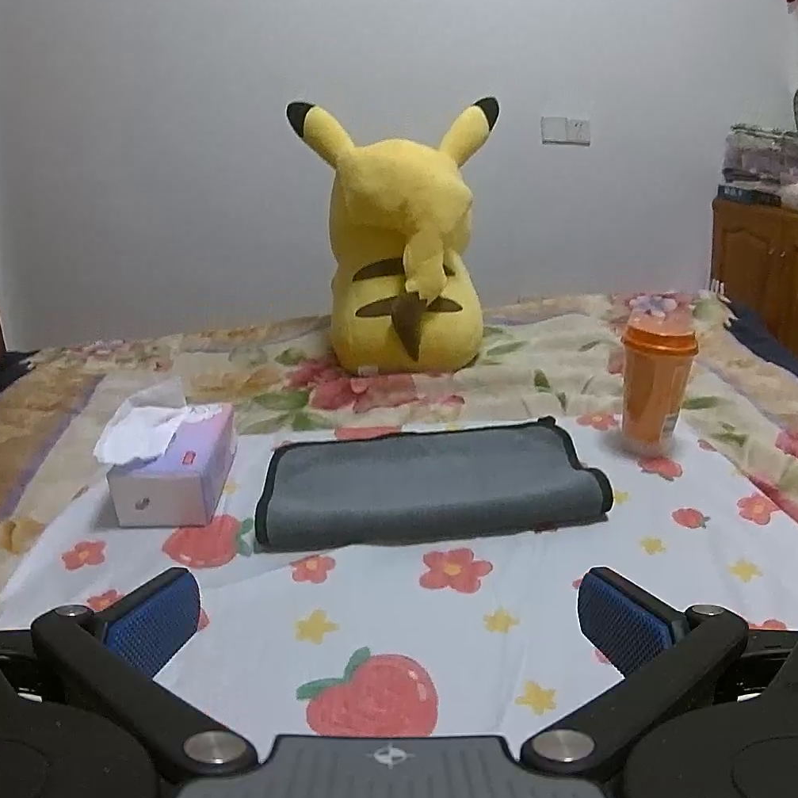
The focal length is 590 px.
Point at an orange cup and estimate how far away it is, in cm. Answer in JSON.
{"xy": [662, 348], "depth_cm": 52.9}
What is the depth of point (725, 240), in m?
1.773
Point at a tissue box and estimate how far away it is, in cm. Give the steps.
Location: (178, 487)
Endpoints: (167, 447), (201, 525)
Span in the image = sqrt((201 - 167)**2 + (525 - 447)**2) = 85 px
Actual span ~ 7.5 cm
Distance from the camera = focal length * actual span / span in the image = 590 * 7.5 / 85 = 52.1 cm
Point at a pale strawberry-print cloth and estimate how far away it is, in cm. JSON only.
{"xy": [460, 637], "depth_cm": 36.9}
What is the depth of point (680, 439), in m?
0.619
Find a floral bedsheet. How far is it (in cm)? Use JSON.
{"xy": [37, 429], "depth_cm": 69.3}
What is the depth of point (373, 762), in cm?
5.8
